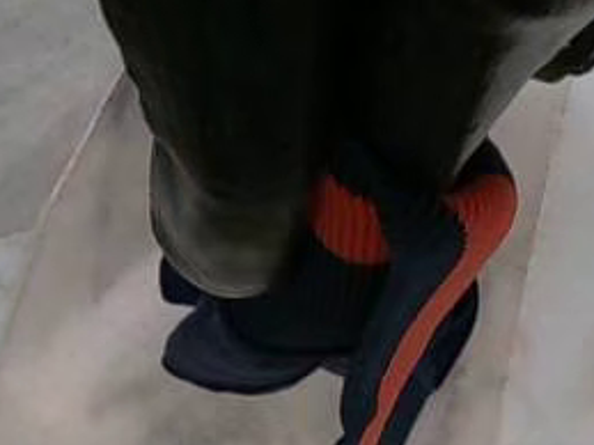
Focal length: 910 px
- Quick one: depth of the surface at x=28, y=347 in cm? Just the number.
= 59.7
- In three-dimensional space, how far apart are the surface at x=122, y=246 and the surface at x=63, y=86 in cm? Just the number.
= 11.0
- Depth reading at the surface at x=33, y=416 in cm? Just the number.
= 59.5
